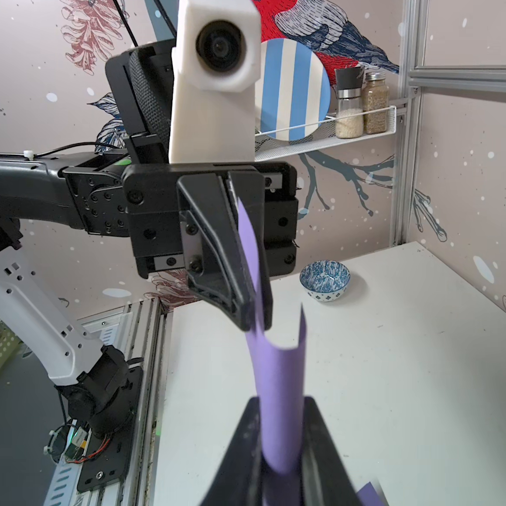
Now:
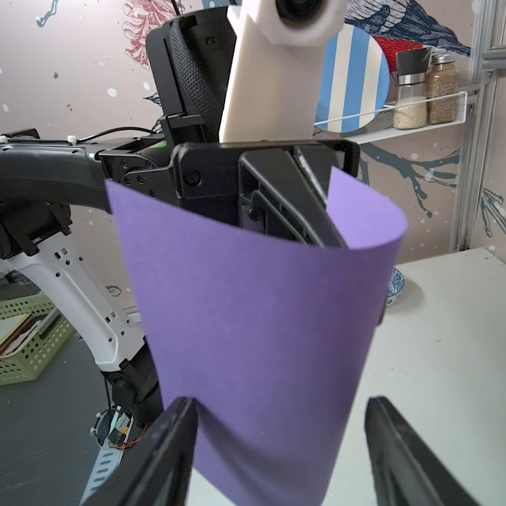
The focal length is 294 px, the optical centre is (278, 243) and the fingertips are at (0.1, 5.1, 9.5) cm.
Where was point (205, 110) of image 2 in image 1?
[162, 132]
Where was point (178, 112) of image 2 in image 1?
[141, 132]
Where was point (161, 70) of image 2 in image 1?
[122, 94]
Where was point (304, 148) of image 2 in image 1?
[234, 174]
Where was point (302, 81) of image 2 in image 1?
[234, 116]
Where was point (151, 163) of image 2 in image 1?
[119, 181]
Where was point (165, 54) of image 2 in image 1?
[126, 80]
